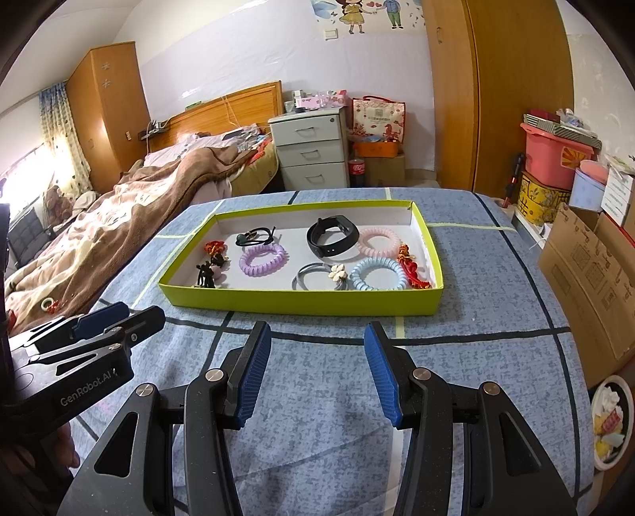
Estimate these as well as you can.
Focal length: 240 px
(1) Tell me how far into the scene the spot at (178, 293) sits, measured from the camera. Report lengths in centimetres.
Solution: about 22.1 centimetres
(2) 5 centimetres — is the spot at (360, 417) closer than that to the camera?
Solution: no
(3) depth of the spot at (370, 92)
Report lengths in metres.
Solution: about 1.317 metres
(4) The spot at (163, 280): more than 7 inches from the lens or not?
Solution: yes
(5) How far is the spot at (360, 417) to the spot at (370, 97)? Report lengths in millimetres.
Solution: about 1712 millimetres
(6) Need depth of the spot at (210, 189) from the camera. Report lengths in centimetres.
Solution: about 81.1 centimetres
